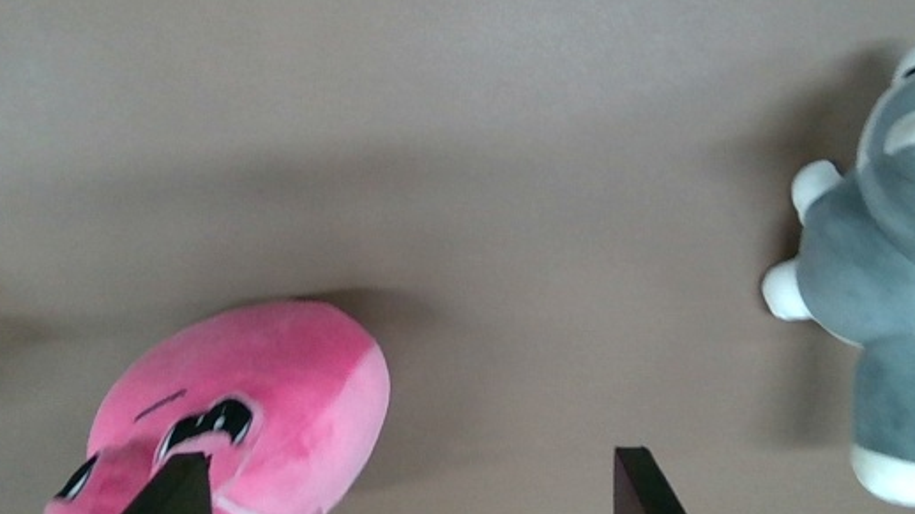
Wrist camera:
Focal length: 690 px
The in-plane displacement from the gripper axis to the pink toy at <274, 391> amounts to 8.6 cm to the left and 6.0 cm down.
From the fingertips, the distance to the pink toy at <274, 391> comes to 22.6 cm.
